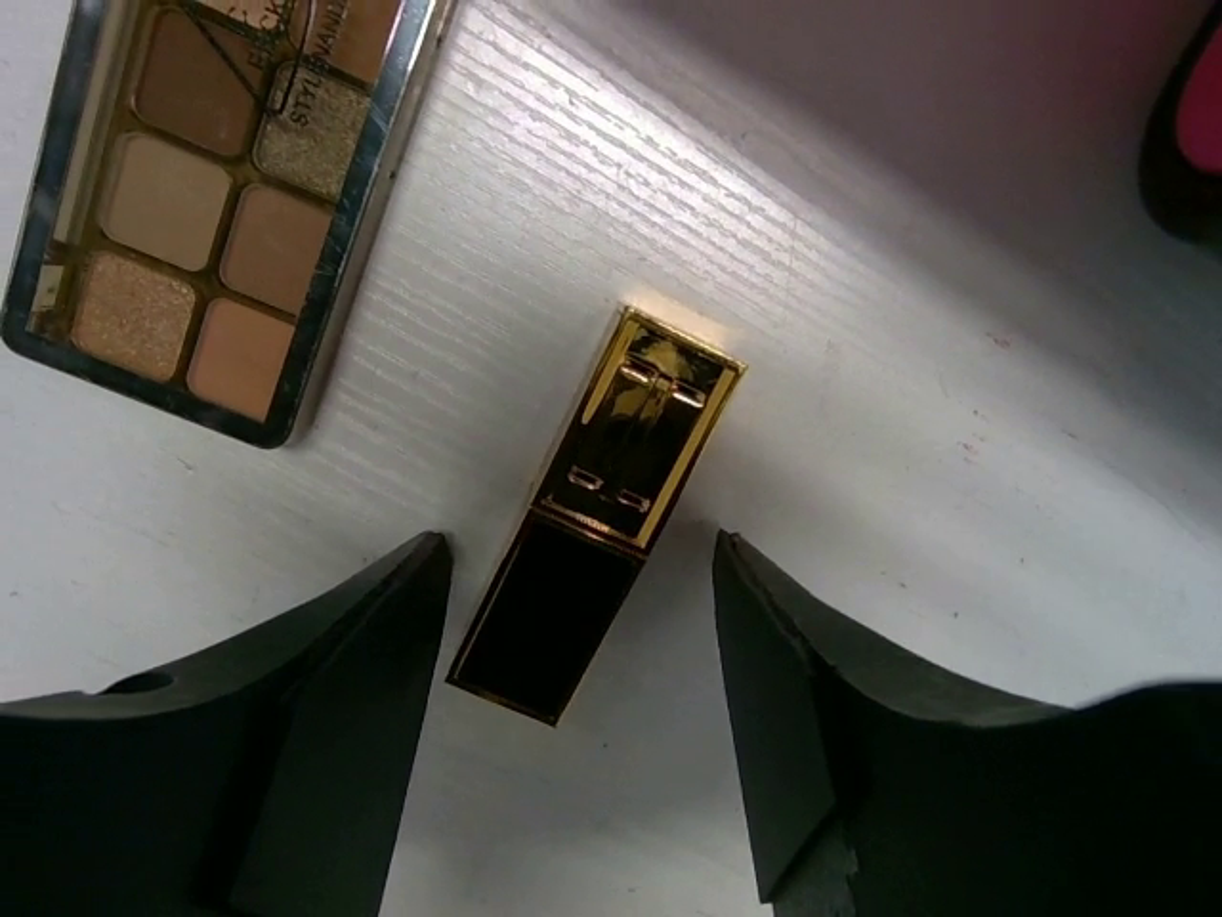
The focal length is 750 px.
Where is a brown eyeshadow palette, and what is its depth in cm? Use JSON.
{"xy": [226, 134], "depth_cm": 12.5}
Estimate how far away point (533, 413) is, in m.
0.143
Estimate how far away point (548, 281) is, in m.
0.137
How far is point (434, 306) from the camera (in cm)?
13.7
